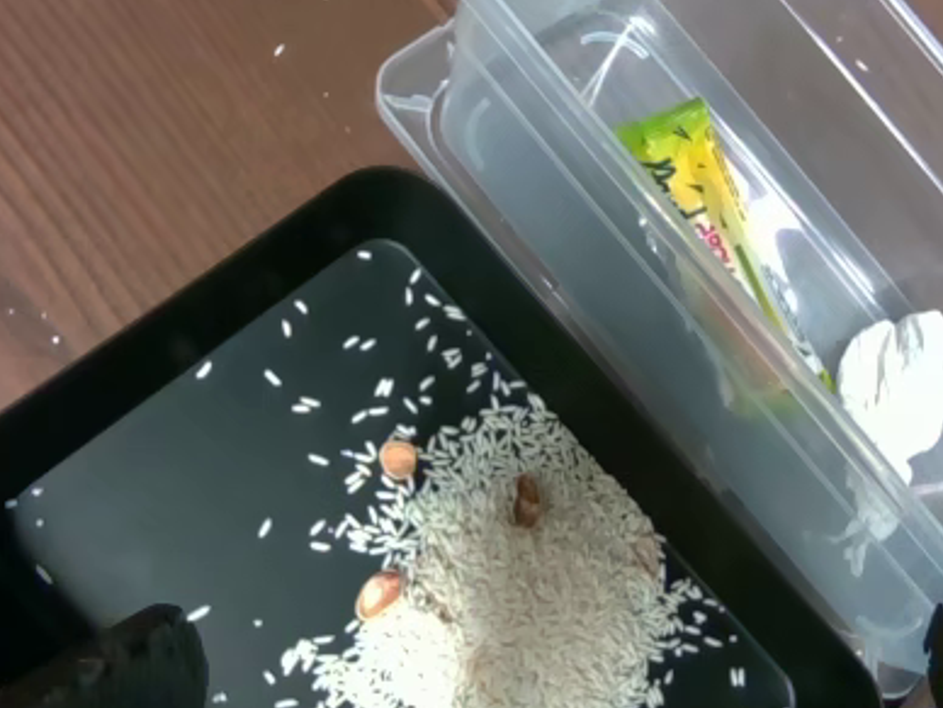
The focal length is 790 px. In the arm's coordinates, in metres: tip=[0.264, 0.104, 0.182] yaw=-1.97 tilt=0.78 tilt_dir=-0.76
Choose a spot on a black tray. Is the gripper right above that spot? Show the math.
Black tray: at (147, 458)
Going straight down, the gripper lands at: (374, 606)
Gap right in the image ≈ -0.078 m
Gap up in the image ≈ 0.048 m
Image right, in the arm's axes = (cos(yaw), sin(yaw)) = (cos(-1.97), sin(-1.97)) = (-0.389, -0.921)
Image up, in the arm's axes = (-sin(yaw), cos(yaw)) = (0.921, -0.389)
Move = gap right * image right + gap up * image up = -0.078 * (-0.389, -0.921) + 0.048 * (0.921, -0.389) = (0.075, 0.053) m
Goal = tip + move = (0.264, 0.104) + (0.075, 0.053) = (0.339, 0.157) m
Distance to move = sqrt(0.075^2 + 0.053^2) = 0.092 m
Lined up (within 0.02 m)? 0.092 >= 0.02, so no
